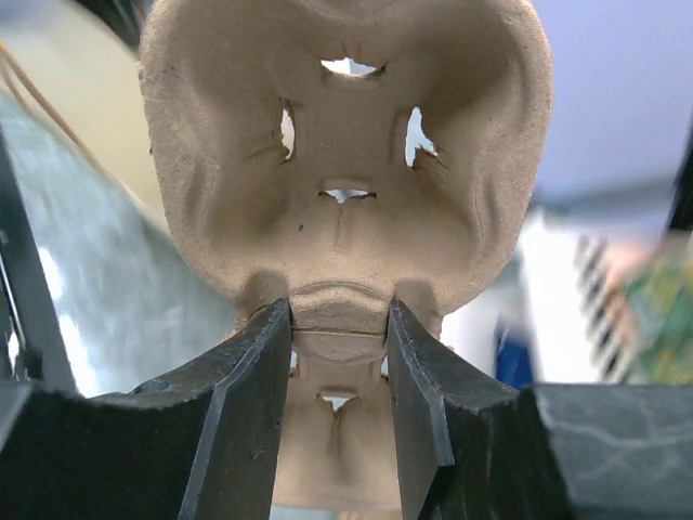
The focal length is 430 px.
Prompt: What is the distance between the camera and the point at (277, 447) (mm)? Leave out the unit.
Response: 119

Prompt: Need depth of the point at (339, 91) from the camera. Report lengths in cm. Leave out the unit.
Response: 13.9

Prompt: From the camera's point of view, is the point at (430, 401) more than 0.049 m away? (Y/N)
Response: Y

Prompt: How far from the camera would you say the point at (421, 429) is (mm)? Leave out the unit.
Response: 72

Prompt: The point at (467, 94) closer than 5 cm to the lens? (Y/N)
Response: N

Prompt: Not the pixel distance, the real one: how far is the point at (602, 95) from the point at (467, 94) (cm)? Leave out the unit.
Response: 57.4

